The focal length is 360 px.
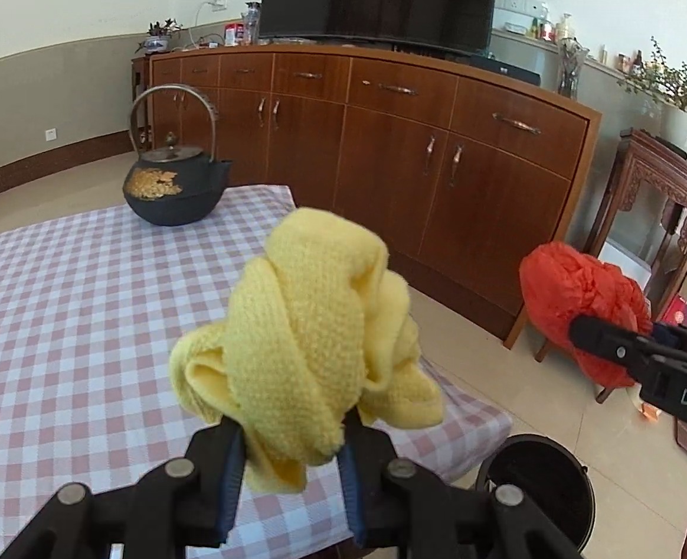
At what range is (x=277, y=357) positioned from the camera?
83 millimetres

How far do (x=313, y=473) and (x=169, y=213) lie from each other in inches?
14.31

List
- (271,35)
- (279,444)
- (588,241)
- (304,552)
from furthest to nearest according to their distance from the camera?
(271,35), (588,241), (304,552), (279,444)

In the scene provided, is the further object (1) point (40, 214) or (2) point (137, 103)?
(1) point (40, 214)

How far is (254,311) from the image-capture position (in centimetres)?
8.8

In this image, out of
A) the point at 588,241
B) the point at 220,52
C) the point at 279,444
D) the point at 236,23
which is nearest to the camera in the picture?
the point at 279,444

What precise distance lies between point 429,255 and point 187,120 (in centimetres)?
148.4

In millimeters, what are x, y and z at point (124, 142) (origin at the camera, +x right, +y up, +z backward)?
(-1635, 1105, -2271)

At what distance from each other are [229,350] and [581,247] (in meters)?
1.456

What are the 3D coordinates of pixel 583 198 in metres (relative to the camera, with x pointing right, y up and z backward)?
(0.907, 0.312, -1.110)

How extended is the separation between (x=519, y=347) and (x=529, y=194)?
19.60 inches

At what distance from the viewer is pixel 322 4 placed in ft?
4.193

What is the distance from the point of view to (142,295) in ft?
1.053

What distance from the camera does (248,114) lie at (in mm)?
1429

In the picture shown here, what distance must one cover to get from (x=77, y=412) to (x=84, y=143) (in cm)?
269.3

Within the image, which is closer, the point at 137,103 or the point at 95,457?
the point at 95,457

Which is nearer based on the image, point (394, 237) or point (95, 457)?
point (95, 457)

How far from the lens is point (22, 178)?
5.592 ft

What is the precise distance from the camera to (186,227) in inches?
17.78

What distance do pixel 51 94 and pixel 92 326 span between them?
257.1cm

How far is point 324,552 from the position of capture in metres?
0.404

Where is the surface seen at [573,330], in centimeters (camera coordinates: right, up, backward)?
(12.4, -2.4, -16.2)

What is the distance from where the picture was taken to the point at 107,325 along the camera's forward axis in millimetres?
278
